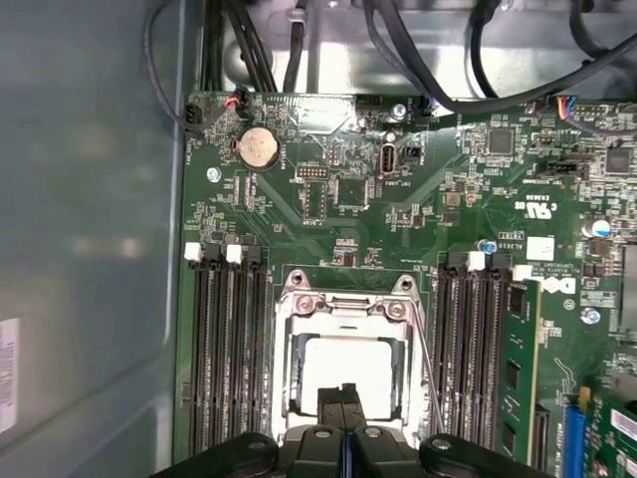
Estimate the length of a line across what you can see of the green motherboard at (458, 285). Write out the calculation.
Actual span ≈ 22.7 cm
Endpoints: (180, 275), (629, 292)
Span in pixels = √((629 − 180)² + (292 − 275)²) = 449 px
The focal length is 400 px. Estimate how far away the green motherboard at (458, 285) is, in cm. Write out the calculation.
Depth = focal length × actual span ÷ span in pixels = 400 × 22.7 ÷ 449 = 20.2 cm
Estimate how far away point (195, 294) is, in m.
0.20
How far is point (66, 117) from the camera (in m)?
0.12
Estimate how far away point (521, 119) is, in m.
0.20
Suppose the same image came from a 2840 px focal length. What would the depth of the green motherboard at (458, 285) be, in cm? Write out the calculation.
Depth = focal length × actual span ÷ span in pixels = 2840 × 22.7 ÷ 449 = 143.6 cm
